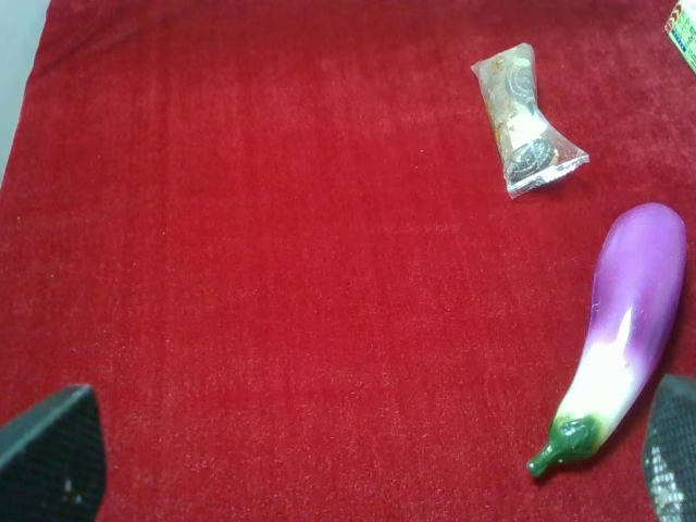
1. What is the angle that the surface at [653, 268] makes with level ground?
6°
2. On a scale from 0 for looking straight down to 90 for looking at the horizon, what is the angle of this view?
33°
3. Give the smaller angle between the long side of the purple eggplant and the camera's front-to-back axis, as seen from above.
24°
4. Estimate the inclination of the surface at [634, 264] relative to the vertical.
70°
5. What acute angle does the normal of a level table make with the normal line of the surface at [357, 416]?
0°
